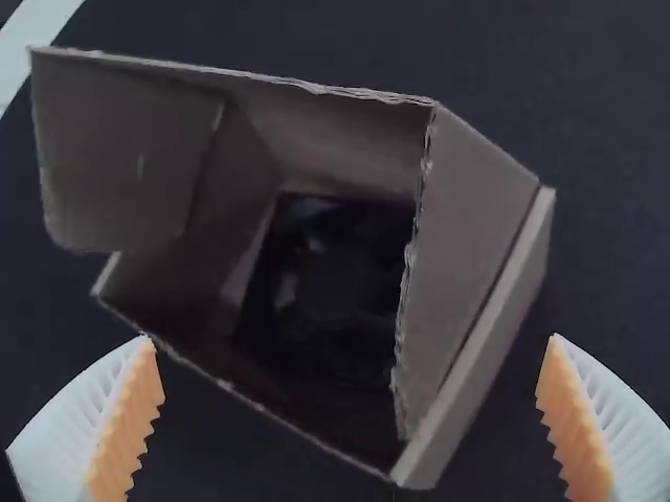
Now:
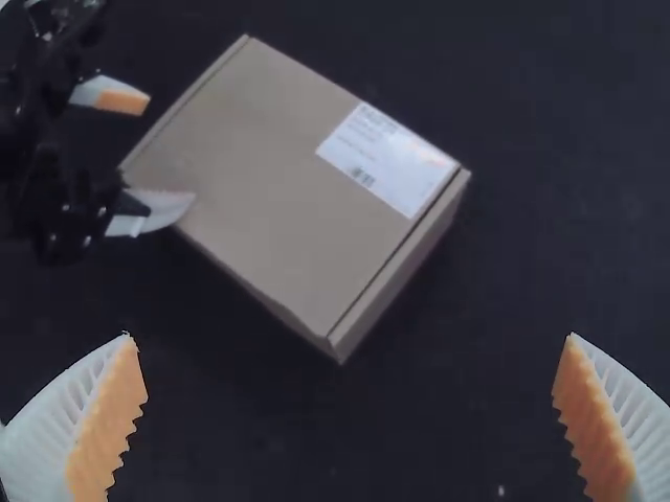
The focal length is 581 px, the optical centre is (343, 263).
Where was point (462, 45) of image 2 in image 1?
[503, 45]
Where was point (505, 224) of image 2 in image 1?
[613, 251]
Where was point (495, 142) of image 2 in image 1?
[575, 150]
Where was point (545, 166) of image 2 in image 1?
[642, 164]
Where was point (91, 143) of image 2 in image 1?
[97, 263]
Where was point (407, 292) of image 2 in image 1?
[509, 372]
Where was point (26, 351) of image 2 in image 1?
out of view
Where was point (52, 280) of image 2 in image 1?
hidden
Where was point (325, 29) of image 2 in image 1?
[339, 69]
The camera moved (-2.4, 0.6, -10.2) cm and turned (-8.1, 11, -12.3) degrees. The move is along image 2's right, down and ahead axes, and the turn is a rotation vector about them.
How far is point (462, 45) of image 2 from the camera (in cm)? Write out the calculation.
Same point in image 1: (503, 45)
Lens distortion: too large to triangulate
Estimated depth ≈ 45.9 cm
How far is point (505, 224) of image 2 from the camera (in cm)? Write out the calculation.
Same point in image 1: (613, 251)
Lens distortion: too large to triangulate
Estimated depth ≈ 40.7 cm
